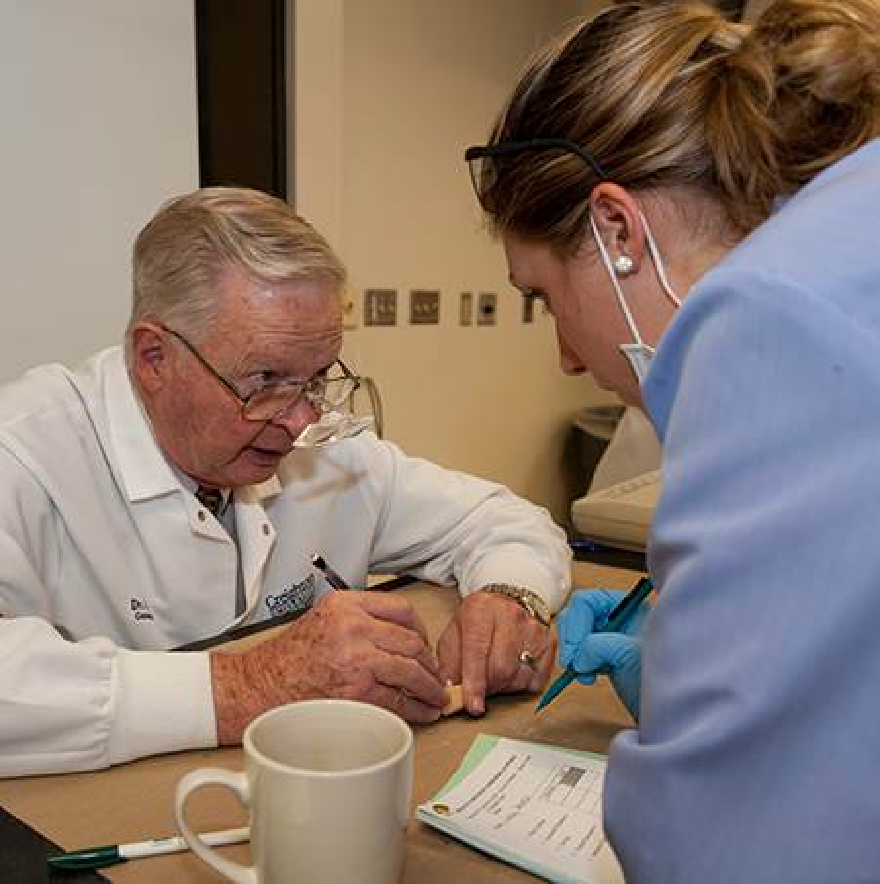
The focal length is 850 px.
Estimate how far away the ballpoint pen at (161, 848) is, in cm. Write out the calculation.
Edges: (48, 865), (250, 837)
Actual size across the view: about 16.1 cm
Size in pixels = sqrt((250 - 48)^2 + (865 - 837)^2) = 204 px
Depth = focal length * actual size / size in pixels = 850 * 16.1 / 204 = 67.1 cm
